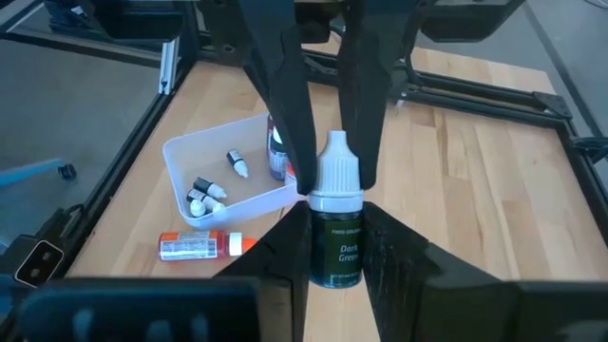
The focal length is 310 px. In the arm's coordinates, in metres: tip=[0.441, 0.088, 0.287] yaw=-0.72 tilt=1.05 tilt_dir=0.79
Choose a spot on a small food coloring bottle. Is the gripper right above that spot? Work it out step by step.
Small food coloring bottle: pixel (338, 249)
Going straight down, the gripper lands at: (332, 224)
Gap right in the image ≈ 0.000 m
Gap up in the image ≈ -0.013 m
Image right, in the arm's axes = (cos(yaw), sin(yaw)) = (cos(-0.72), sin(-0.72)) = (0.752, -0.659)
Image up, in the arm's axes = (-sin(yaw), cos(yaw)) = (0.659, 0.752)
Move = gap right × image right + gap up × image up = 0.000 × (0.752, -0.659) + (-0.013) × (0.659, 0.752) = (-0.009, -0.010) m
Goal = tip + move = (0.441, 0.088) + (-0.009, -0.010) = (0.432, 0.078) m
Length of the move = √((-0.009)² + (-0.010)²) = 0.013 m
Lined up (within 0.02 m)? 0.013 < 0.02, so yes
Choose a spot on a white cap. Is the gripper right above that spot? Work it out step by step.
White cap: pixel (336, 170)
Going straight down, the gripper lands at: (332, 224)
Gap right in the image ≈ -0.002 m
Gap up in the image ≈ 0.006 m
Image right, in the arm's axes = (cos(yaw), sin(yaw)) = (cos(-0.72), sin(-0.72)) = (0.752, -0.659)
Image up, in the arm's axes = (-sin(yaw), cos(yaw)) = (0.659, 0.752)
Move = gap right × image right + gap up × image up = -0.002 × (0.752, -0.659) + 0.006 × (0.659, 0.752) = (0.002, 0.006) m
Goal = tip + move = (0.441, 0.088) + (0.002, 0.006) = (0.443, 0.094) m
Length of the move = √(0.002² + 0.006²) = 0.006 m
Lined up (within 0.02 m)? 0.006 < 0.02, so yes
